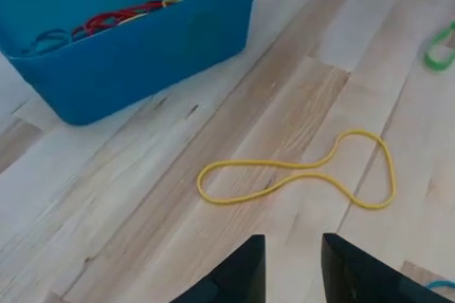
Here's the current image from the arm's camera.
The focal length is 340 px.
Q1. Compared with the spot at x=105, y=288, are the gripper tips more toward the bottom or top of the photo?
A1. Top.

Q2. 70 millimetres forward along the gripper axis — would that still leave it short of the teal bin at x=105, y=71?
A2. Yes.

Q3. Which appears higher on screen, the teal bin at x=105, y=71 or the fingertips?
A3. The teal bin at x=105, y=71.

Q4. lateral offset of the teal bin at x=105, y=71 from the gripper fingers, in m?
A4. 0.119 metres left.

